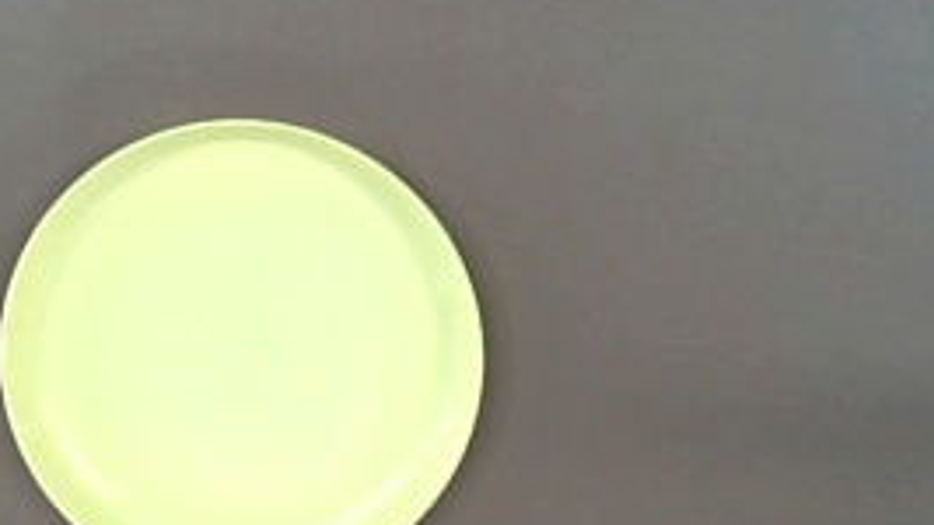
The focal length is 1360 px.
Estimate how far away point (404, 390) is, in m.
0.529
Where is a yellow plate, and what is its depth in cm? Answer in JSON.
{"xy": [243, 320], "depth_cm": 52.4}
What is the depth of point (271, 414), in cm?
53.1
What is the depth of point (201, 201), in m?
0.514
